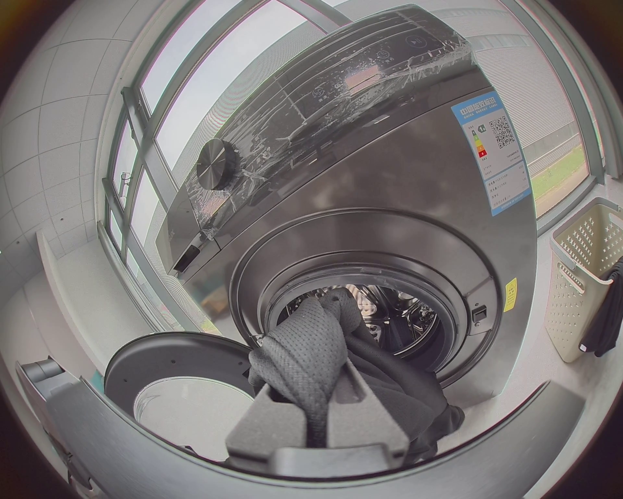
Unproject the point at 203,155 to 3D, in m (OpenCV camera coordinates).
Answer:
(-0.128, -0.110, 0.161)

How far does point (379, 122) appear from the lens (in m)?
0.113

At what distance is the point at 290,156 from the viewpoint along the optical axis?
0.464 feet

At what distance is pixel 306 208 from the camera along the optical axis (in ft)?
0.545

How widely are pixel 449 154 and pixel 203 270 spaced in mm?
359

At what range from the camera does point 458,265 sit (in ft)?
0.490

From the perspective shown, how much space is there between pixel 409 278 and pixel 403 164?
12.0cm

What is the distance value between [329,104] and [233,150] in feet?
0.358

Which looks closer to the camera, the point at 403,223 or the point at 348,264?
the point at 403,223

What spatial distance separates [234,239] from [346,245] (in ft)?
0.462

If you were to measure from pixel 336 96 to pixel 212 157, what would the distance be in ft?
0.465

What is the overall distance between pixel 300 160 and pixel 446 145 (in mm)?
131

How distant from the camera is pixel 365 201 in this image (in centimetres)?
14.8

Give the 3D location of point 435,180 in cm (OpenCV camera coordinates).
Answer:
(10.7, -6.0, 12.1)

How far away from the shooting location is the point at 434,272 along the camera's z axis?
16.4 centimetres

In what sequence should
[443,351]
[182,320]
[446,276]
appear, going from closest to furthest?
[446,276], [443,351], [182,320]

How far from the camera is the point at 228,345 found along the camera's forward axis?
275mm

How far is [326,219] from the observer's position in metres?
0.167

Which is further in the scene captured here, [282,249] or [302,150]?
[282,249]

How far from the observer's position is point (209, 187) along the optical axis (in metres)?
0.165

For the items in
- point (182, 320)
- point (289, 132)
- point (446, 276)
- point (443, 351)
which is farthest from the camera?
point (182, 320)

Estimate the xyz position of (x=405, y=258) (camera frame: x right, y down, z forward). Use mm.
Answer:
(100, 10, 167)

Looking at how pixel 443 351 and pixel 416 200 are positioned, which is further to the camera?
pixel 443 351
